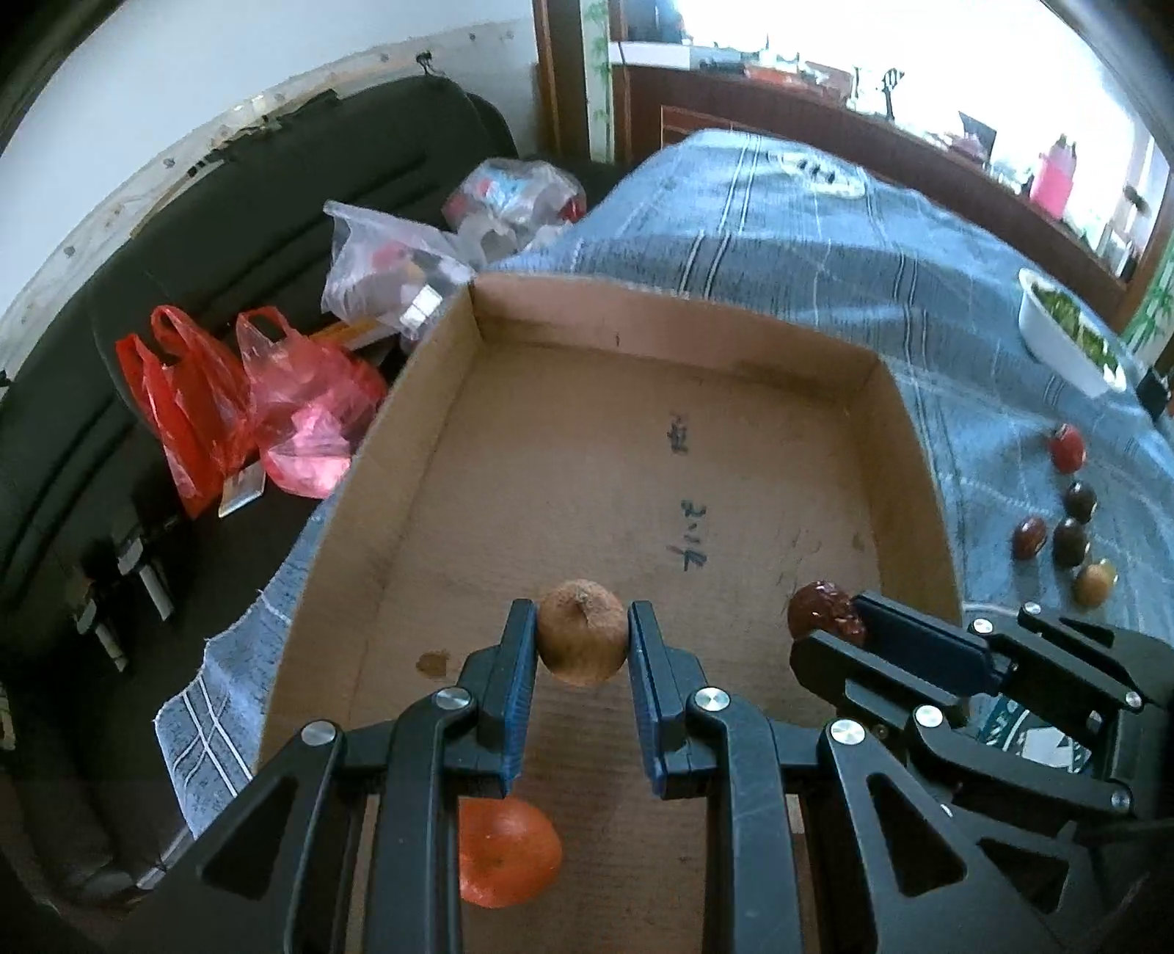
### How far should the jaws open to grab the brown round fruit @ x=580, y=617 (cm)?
Approx. 2.2 centimeters.

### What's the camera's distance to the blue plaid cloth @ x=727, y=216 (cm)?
Approx. 30.7 centimeters.

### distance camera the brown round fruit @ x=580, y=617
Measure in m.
Approx. 0.106 meters.

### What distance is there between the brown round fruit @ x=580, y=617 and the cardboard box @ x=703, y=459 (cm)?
Approx. 10.0 centimeters.

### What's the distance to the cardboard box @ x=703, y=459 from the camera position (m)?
Approx. 0.181 meters.

